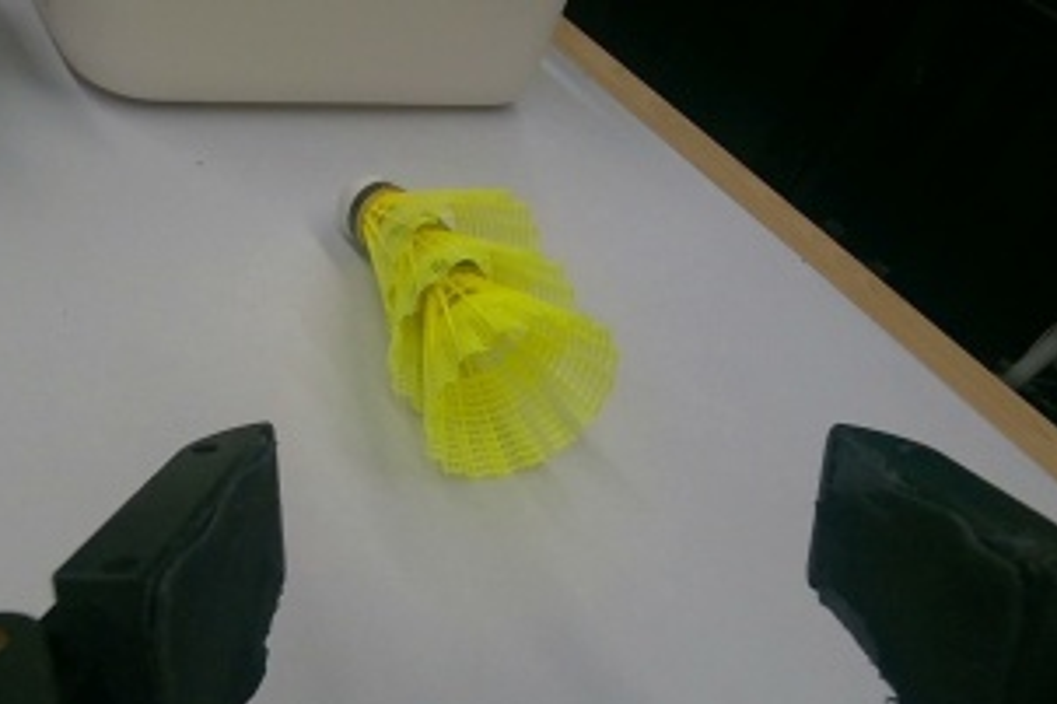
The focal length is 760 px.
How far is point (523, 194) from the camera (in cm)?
37.6
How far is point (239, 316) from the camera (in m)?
0.261
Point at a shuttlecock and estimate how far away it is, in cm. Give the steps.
Location: (526, 411)
Endpoints: (408, 191), (551, 452)
Size in pixels = √((551 - 408)² + (452 - 191)²) = 298 px
Actual size ≈ 10.4 cm
Distance from the camera = focal length × actual size / size in pixels = 760 × 10.4 / 298 = 26.5 cm
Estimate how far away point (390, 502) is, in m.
0.229
